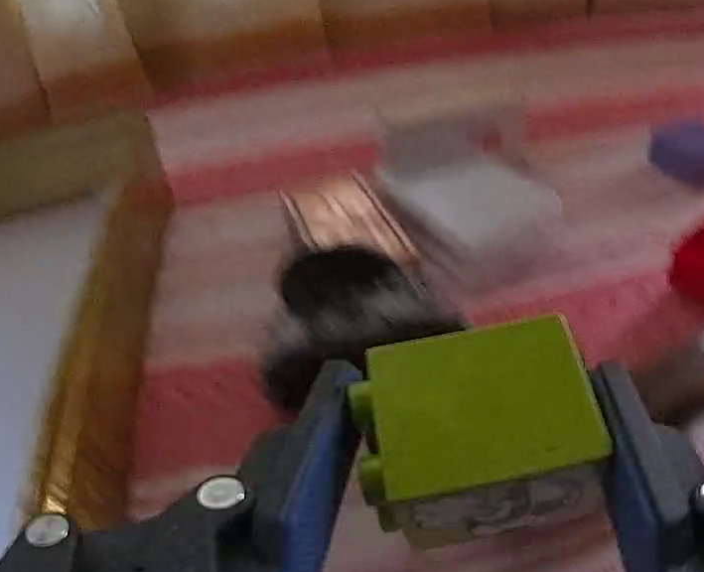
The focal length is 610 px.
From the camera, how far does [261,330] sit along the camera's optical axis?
0.801 ft

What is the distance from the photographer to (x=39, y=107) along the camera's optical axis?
0.47m

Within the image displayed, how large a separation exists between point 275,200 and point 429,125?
9.2cm

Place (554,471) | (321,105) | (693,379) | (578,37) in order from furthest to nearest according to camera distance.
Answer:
1. (578,37)
2. (321,105)
3. (693,379)
4. (554,471)

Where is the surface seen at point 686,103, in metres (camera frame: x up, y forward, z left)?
(0.126, 0.361, -0.230)

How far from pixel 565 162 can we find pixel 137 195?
0.23m

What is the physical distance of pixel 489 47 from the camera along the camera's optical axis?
0.48 meters

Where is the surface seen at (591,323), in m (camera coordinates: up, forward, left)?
(-0.015, 0.218, -0.090)

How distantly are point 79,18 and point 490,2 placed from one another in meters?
0.37

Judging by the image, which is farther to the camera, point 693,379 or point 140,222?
point 140,222

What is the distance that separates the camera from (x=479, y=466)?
9.4 centimetres

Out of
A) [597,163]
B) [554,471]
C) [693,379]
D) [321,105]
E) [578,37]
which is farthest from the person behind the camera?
[578,37]

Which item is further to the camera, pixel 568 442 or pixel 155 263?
pixel 155 263

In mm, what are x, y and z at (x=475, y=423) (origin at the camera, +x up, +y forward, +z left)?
(-23, 99, -20)

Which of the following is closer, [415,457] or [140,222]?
[415,457]

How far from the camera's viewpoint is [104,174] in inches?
13.34

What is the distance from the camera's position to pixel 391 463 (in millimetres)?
98

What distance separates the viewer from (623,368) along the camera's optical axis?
0.346 ft

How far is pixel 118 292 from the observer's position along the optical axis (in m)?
0.23

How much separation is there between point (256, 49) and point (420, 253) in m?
0.32

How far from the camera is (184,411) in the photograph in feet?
0.71

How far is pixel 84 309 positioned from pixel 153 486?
0.203 feet

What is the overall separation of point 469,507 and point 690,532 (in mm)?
38
